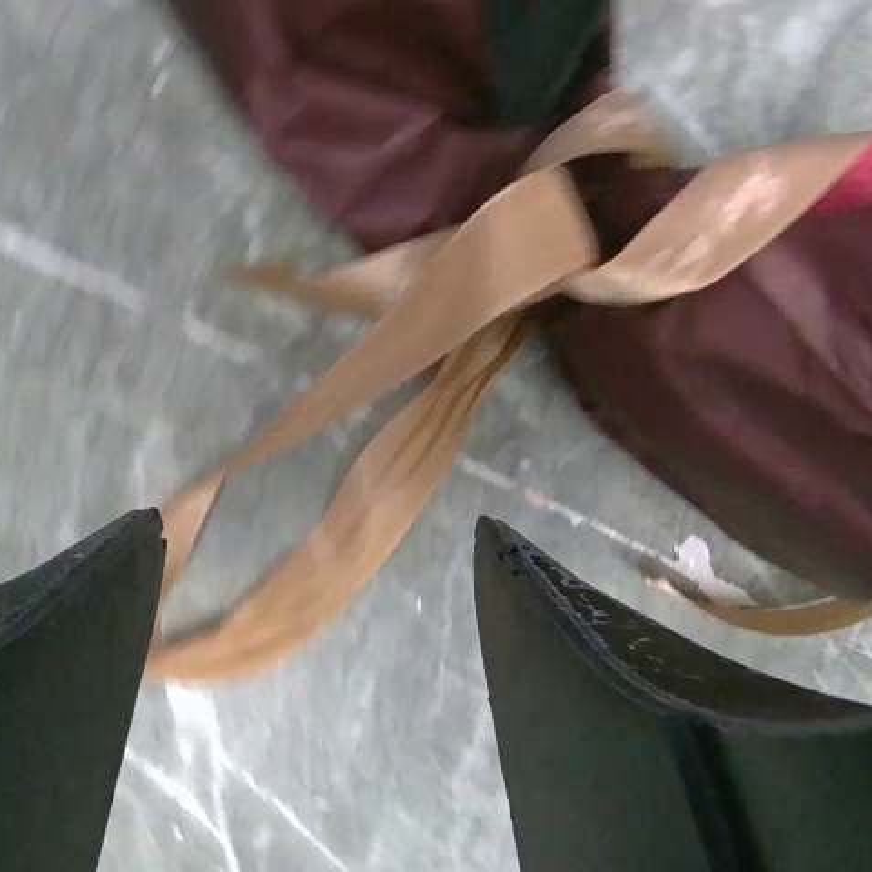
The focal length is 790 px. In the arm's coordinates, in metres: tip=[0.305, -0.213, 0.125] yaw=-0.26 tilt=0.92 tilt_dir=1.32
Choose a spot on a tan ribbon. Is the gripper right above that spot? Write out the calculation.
Tan ribbon: pixel (449, 286)
Where the gripper would land: (338, 505)
Offset right in the picture ≈ 0.029 m
Offset up in the picture ≈ 0.057 m
Picture right, in the arm's axes = (cos(yaw), sin(yaw)) = (cos(-0.26), sin(-0.26)) = (0.966, -0.257)
Picture up, in the arm's axes = (-sin(yaw), cos(yaw)) = (0.257, 0.966)
Move = offset right × picture right + offset up × picture up = 0.029 × (0.966, -0.257) + 0.057 × (0.257, 0.966) = (0.043, 0.048) m
Target = tip + move = (0.305, -0.213) + (0.043, 0.048) = (0.348, -0.165) m
Distance to move = √(0.043² + 0.048²) = 0.064 m
Lined up (within 0.02 m)? 0.064 ≥ 0.02, so no
